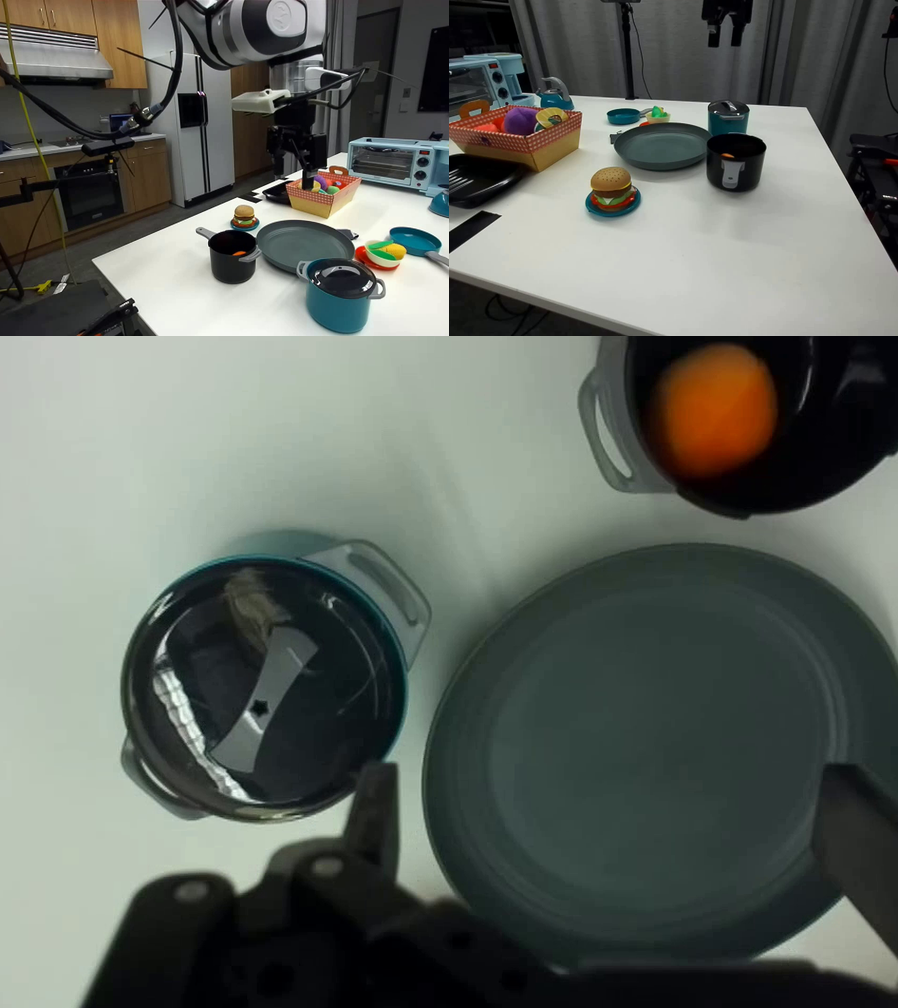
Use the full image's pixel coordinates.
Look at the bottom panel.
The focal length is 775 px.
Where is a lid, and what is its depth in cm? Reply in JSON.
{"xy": [325, 716], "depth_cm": 32.0}
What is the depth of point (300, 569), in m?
0.302
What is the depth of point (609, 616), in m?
0.397
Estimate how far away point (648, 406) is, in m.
0.339
